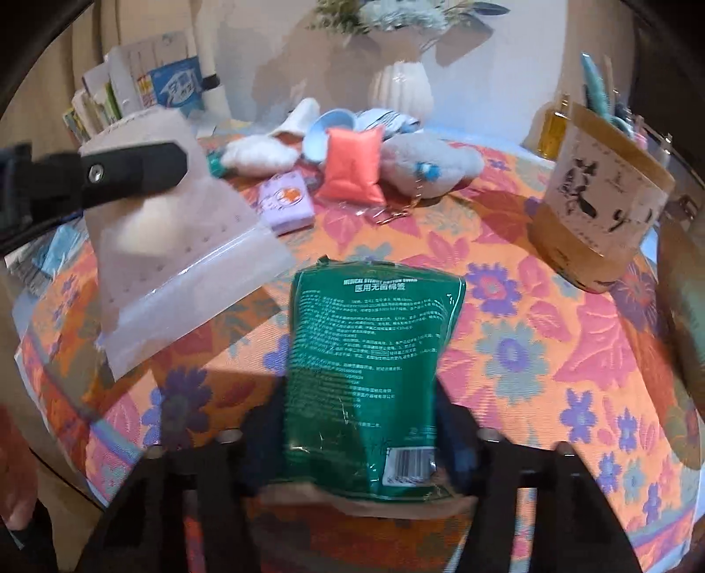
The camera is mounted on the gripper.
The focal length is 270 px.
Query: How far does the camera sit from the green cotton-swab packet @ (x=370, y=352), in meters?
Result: approx. 0.102 m
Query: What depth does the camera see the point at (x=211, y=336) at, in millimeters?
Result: approx. 143 mm
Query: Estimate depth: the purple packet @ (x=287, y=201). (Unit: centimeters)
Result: approx. 18.4 cm
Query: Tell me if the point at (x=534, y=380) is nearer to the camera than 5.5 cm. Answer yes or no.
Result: no
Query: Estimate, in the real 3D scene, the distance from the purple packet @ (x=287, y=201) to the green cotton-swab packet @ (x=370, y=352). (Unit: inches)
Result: approx. 5.5 in
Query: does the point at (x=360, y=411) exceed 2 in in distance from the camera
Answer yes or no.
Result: yes
